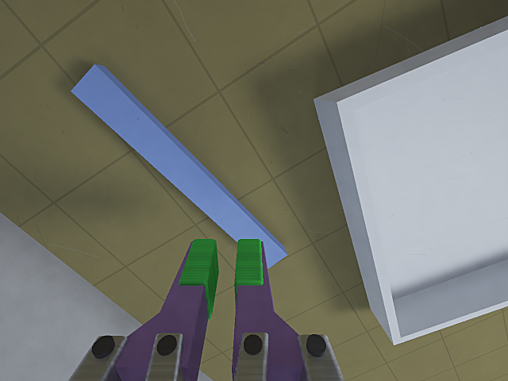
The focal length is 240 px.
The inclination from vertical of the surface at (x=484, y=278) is 0°.
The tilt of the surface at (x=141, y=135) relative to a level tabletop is 0°.
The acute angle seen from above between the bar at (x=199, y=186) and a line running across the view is 50°.
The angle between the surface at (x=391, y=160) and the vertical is 90°.
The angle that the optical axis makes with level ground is 66°.
